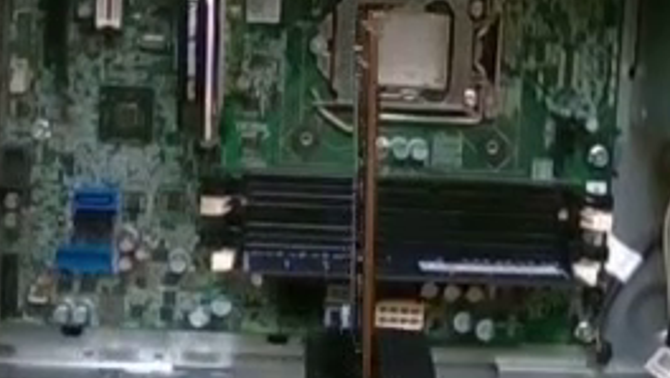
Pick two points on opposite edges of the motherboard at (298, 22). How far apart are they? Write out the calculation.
Real size: about 24.5 cm
Endpoints: (6, 12), (622, 34)
Apparent size = sqrt((622 - 6)^2 + (34 - 12)^2) = 616 px
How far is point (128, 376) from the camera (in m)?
0.405
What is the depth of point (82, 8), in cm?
38.4
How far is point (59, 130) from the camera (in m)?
0.397
